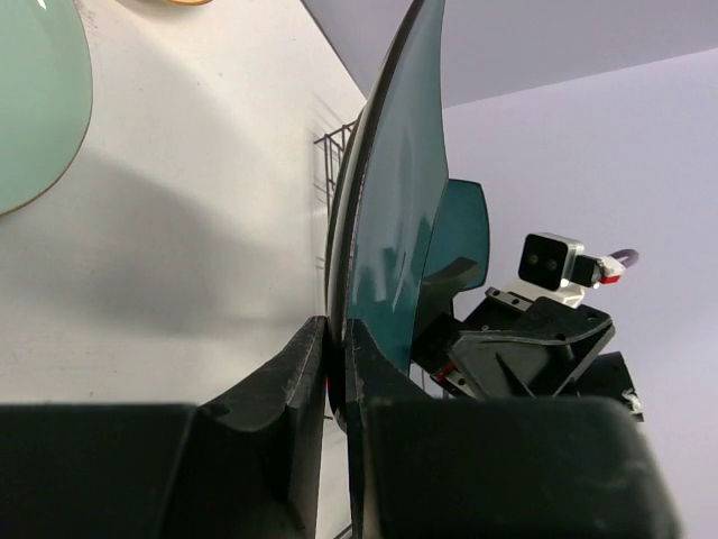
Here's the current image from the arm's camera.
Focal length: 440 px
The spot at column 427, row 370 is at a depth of 330 mm.
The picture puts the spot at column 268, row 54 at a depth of 494 mm.
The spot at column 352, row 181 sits 127 mm from the camera.
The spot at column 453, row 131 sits 892 mm from the camera.
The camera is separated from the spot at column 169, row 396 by 313 mm.
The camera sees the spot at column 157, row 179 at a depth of 323 mm.
